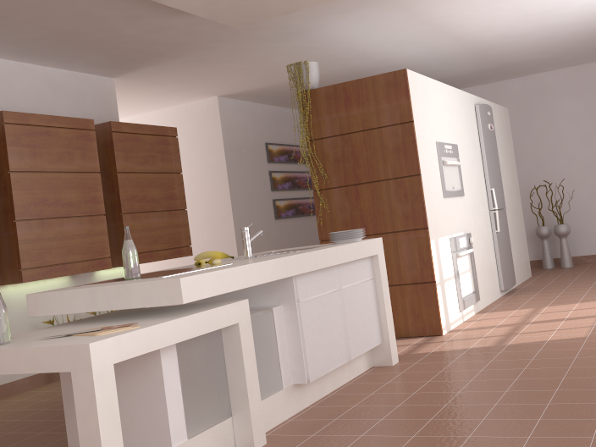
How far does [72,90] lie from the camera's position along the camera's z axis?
20.8 ft

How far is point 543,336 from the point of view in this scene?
4.98 metres

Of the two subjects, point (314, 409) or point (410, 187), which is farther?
point (410, 187)

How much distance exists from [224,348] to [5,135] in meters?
2.79

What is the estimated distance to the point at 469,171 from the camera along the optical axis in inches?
269

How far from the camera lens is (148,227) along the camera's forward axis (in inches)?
254

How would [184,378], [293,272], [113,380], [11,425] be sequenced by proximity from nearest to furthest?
[113,380], [184,378], [293,272], [11,425]

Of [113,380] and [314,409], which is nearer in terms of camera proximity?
[113,380]

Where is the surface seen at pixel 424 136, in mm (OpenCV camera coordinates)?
(975, -669, 5751)

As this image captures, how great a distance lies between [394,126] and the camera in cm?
561

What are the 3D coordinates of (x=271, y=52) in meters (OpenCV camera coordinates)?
(-0.24, -1.52, 6.63)

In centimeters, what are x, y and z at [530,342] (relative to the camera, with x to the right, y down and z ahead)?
(150, 77, 484)

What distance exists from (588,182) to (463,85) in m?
2.02

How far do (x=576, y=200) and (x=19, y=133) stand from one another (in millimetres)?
6927

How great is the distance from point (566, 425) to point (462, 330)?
2623mm

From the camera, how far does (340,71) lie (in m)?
7.86

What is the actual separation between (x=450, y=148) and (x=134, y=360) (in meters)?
4.03

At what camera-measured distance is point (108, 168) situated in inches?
245

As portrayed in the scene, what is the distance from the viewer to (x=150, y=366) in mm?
2965

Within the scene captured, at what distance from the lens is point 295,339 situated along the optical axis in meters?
3.80

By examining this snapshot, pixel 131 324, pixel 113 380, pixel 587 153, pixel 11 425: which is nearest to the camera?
pixel 113 380

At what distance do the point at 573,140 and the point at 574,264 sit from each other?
1.58 meters

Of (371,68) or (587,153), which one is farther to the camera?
(587,153)
